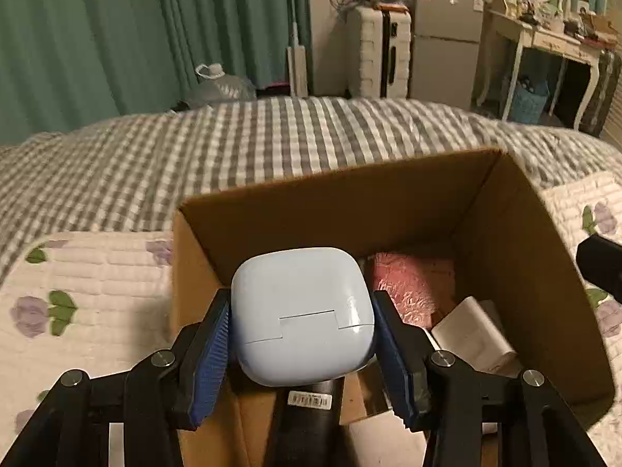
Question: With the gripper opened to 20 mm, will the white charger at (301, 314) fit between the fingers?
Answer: no

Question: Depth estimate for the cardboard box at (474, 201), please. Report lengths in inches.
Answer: 8.7 in

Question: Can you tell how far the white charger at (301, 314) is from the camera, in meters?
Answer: 0.099 m

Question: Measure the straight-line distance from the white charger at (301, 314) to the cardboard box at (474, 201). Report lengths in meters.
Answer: 0.186 m

